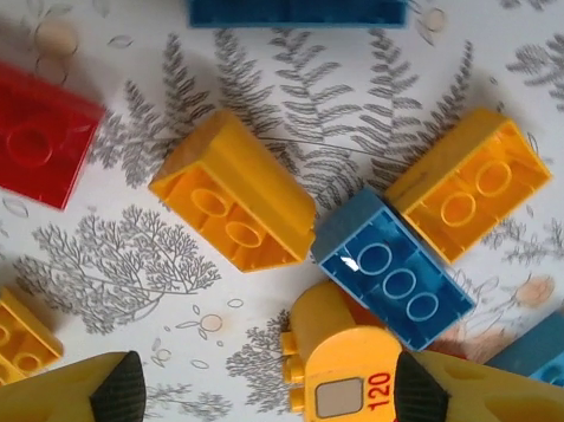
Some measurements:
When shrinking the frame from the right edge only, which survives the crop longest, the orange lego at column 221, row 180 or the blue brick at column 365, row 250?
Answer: the orange lego
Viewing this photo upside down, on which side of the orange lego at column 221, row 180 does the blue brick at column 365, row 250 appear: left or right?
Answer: left
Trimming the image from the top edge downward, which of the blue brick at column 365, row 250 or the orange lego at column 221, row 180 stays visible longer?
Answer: the blue brick
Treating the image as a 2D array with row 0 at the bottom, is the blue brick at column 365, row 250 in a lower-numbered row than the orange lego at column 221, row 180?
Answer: yes
